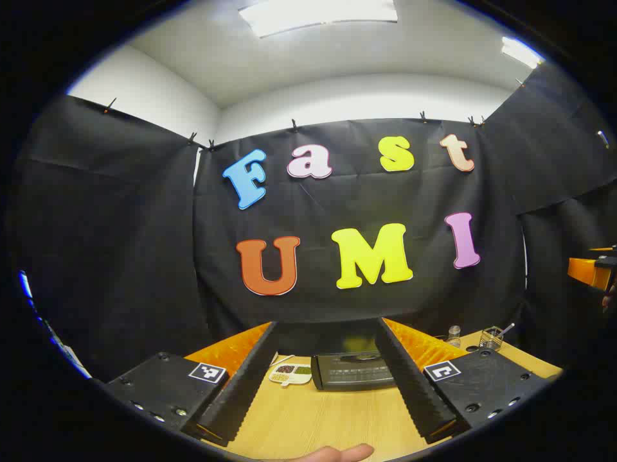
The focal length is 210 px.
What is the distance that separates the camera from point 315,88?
1360mm

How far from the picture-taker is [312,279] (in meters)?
0.870

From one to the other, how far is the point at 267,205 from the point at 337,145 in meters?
0.504

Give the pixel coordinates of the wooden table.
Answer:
(330, 417)

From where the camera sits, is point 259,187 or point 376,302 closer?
point 376,302

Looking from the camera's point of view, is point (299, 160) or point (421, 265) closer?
point (421, 265)

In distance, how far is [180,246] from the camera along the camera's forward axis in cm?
87.1

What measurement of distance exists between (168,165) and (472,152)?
1.599m

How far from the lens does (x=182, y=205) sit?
0.918m

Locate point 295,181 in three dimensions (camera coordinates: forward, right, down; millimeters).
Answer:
(967, -66, -273)

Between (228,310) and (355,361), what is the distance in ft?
2.288

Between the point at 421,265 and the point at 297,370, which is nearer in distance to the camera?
the point at 297,370

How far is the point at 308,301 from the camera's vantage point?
852 mm

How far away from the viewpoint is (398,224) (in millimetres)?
836

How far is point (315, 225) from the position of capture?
35.91 inches

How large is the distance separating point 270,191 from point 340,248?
1.509 ft

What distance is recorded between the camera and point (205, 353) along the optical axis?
86mm

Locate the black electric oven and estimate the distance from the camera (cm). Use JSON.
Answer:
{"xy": [351, 371], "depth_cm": 44.8}

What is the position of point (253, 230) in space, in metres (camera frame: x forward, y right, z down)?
(0.966, -0.265, -0.002)
